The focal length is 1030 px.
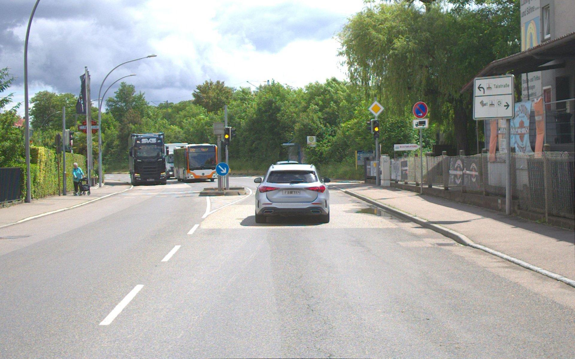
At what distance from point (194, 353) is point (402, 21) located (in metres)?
46.8

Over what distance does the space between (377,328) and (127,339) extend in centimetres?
235

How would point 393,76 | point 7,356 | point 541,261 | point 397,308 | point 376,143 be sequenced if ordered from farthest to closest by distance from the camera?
point 376,143
point 393,76
point 541,261
point 397,308
point 7,356

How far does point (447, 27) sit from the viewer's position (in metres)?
54.2

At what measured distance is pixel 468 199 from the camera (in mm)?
30857

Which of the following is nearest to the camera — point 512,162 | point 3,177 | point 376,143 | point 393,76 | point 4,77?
point 512,162

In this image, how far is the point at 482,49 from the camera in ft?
171

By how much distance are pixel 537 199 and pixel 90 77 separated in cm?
5140

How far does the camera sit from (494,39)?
51.5 m

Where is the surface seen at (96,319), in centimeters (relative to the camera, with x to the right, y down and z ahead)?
(-181, 138, 986)

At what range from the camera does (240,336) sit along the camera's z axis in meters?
9.02

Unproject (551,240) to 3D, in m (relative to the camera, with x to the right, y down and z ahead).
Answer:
(4.77, 1.16, 18.43)

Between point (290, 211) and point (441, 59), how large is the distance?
103 feet

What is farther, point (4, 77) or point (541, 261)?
point (4, 77)

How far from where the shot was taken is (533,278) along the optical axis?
13.9 meters

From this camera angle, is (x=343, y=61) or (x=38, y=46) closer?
(x=38, y=46)

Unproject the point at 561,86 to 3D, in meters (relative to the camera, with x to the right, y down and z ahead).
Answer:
(10.56, -3.40, 39.31)

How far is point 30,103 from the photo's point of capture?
47.5 m

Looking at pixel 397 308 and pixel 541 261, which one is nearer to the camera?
pixel 397 308

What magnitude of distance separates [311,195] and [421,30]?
100ft

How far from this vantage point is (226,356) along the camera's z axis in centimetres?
804

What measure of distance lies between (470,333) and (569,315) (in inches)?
66.2

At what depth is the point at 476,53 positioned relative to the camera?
52865mm
